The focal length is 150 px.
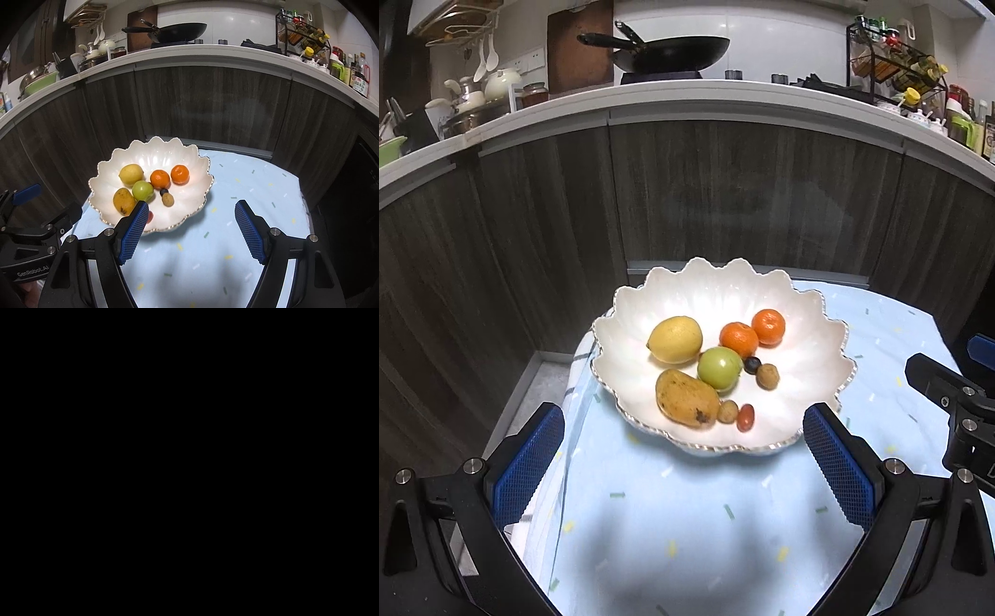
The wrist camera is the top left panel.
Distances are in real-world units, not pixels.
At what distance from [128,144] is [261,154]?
0.651m

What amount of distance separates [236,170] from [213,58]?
368 mm

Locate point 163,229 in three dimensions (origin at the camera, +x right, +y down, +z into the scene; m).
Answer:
(-0.043, 0.101, 0.206)

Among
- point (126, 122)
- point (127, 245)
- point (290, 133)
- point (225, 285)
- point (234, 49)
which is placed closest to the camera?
point (127, 245)

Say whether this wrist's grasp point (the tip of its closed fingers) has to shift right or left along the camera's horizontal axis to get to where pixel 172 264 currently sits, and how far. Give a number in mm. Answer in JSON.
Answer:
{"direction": "left", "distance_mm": 36}

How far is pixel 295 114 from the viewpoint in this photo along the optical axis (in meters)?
0.412

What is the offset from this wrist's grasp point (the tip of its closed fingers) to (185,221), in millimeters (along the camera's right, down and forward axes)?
(-13, 83, 154)

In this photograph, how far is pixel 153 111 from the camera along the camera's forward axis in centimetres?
56.6

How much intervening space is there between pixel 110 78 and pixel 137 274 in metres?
0.708

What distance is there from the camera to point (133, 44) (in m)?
0.782

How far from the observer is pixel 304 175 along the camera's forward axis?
558 millimetres

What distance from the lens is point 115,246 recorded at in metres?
0.061

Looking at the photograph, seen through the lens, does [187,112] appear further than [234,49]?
Yes

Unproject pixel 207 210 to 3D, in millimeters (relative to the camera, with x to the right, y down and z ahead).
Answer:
(35, 101, 306)

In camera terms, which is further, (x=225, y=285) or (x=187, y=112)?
(x=187, y=112)

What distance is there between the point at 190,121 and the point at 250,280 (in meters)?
0.545

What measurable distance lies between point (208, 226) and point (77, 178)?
78.9 centimetres

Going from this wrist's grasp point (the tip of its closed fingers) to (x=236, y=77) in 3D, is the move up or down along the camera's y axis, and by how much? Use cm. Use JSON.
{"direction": "up", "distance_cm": 32.1}

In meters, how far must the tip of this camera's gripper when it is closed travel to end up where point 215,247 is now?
0.167

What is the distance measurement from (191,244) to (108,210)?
188mm

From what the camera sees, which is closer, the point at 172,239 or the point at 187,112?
the point at 172,239

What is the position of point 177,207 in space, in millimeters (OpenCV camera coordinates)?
(-30, 94, 303)

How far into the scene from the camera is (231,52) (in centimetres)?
33.8

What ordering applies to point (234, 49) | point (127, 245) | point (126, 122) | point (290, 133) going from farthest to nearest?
point (126, 122), point (290, 133), point (234, 49), point (127, 245)

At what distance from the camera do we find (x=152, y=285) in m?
0.178

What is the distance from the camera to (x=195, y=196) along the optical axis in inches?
12.21

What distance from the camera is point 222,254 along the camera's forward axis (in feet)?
0.740
